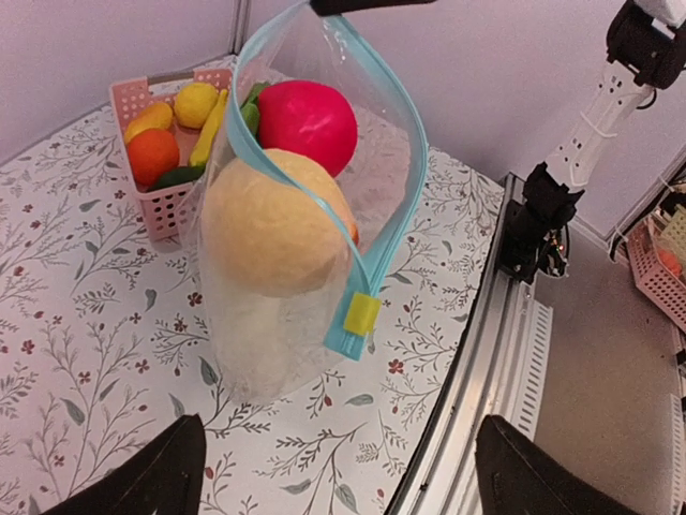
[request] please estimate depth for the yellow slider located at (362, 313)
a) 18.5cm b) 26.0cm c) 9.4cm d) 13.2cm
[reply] d) 13.2cm
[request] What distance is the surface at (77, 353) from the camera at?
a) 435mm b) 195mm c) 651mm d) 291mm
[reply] d) 291mm
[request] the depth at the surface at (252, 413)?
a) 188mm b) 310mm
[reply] b) 310mm
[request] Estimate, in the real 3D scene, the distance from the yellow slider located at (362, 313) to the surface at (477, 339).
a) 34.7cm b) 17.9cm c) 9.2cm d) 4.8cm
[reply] a) 34.7cm
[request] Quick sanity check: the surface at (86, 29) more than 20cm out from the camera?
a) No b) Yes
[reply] b) Yes
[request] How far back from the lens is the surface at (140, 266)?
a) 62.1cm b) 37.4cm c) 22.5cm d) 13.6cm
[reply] b) 37.4cm
